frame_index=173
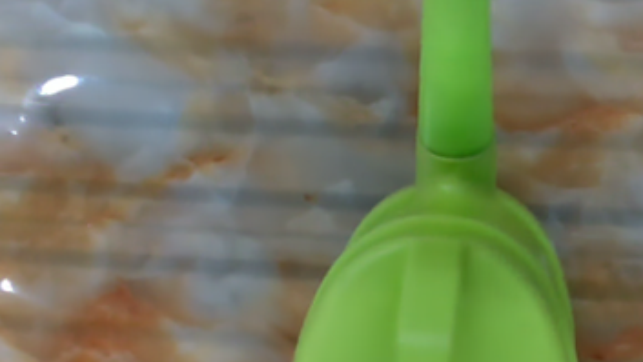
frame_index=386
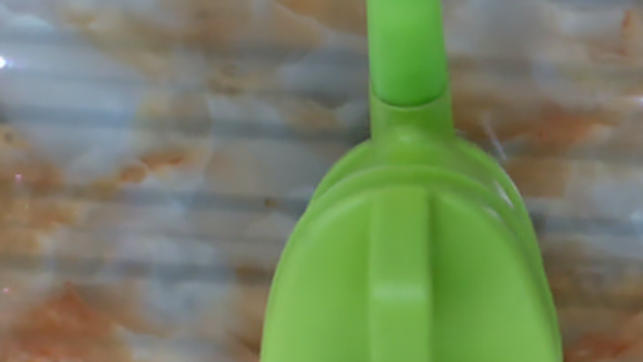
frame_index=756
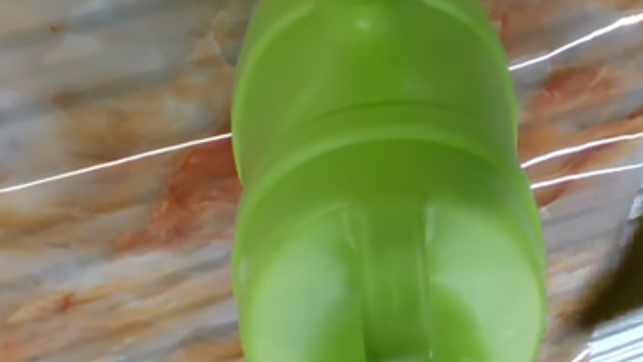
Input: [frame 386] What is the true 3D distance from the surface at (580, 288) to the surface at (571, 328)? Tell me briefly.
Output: Approximately 2.3 cm.
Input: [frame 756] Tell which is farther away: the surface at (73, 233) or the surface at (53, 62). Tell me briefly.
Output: The surface at (73, 233) is deeper.
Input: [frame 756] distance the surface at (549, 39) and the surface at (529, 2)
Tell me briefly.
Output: I get 3.5 cm.
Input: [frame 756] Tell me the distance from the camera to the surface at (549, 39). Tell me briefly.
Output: Roughly 46.1 cm.
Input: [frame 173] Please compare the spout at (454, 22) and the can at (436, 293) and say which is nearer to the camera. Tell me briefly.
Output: The can is closest.
